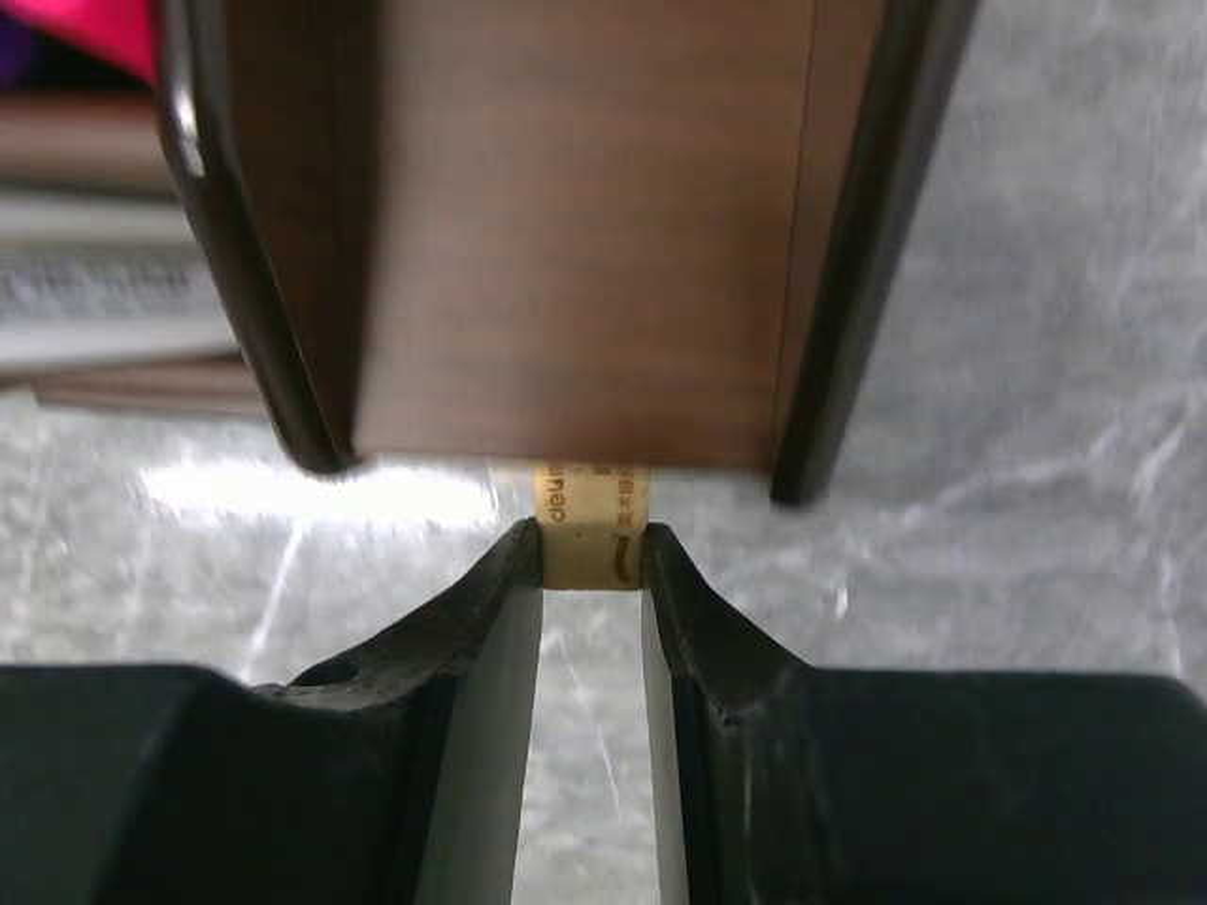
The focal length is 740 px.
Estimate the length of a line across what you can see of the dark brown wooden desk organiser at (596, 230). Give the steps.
Actual size ≈ 8.6 cm
Edge pixels: (204, 250), (898, 250)
Apparent size = 898 - 204 = 694 px
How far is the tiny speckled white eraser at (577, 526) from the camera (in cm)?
14.1
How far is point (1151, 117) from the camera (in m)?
0.18
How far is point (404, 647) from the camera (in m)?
0.08
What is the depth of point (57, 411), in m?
0.21
